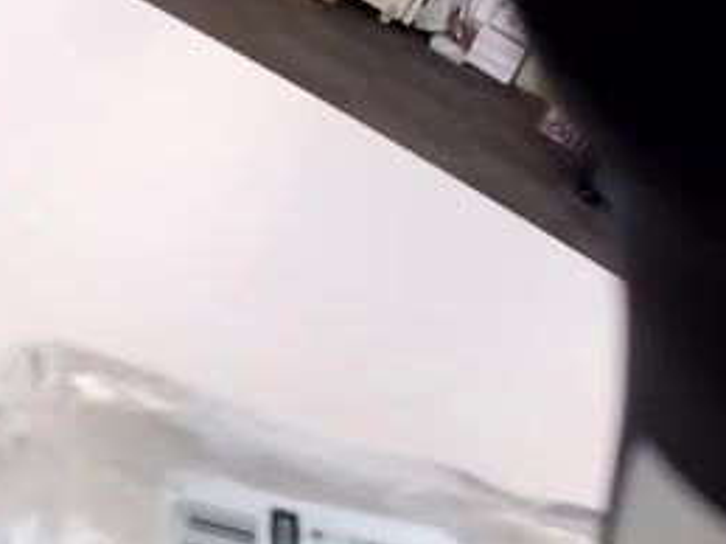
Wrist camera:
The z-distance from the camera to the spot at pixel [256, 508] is 12 centimeters.
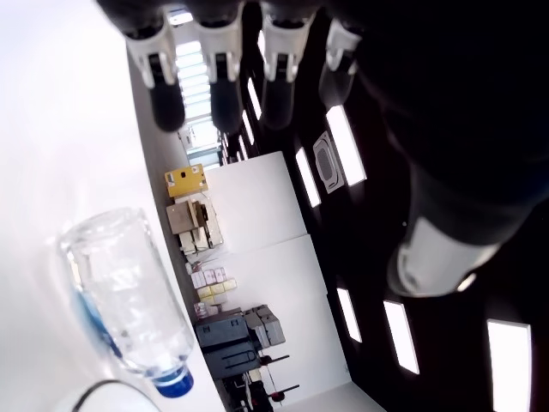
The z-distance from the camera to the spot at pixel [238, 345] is 363 centimeters.
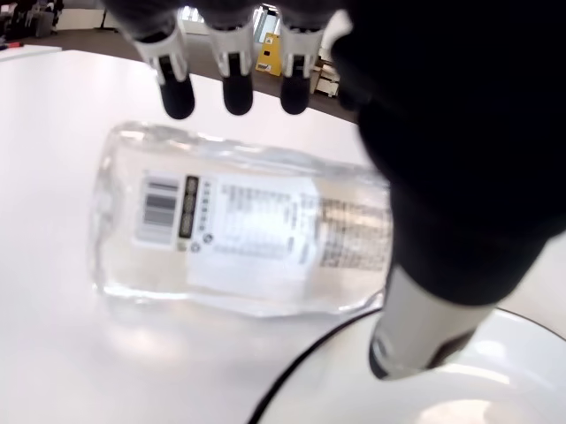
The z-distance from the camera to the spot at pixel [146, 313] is 12 centimeters.
